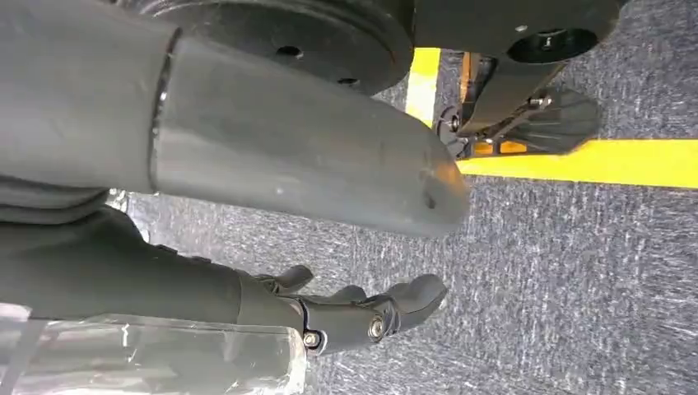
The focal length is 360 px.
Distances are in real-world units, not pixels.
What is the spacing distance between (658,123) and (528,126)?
0.156 meters

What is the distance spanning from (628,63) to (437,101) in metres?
0.284

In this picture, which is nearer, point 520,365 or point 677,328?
point 677,328

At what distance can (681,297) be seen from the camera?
0.445m

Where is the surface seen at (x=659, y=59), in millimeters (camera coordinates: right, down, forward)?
(412, -187, 469)

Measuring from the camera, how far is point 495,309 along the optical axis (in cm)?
58.5

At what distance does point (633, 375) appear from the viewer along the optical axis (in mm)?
472

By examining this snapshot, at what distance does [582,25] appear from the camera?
19.3 centimetres

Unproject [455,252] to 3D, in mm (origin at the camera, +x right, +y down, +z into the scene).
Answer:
(189, 93, 635)

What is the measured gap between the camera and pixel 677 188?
451 millimetres

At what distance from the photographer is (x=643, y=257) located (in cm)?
46.8

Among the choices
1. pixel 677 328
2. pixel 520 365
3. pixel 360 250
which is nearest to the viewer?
pixel 677 328

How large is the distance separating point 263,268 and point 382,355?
412 mm

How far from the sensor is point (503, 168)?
586 millimetres

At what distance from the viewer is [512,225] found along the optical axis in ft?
1.883

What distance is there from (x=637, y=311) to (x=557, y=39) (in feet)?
1.423

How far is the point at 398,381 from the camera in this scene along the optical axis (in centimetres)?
70.0

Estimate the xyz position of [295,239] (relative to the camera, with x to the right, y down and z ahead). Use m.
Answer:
(-0.135, 0.098, 0.899)

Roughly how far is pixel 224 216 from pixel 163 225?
422 mm

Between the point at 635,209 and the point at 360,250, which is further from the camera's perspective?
the point at 360,250

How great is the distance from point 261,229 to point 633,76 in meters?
0.845

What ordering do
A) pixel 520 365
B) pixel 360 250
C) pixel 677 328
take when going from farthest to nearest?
pixel 360 250 → pixel 520 365 → pixel 677 328
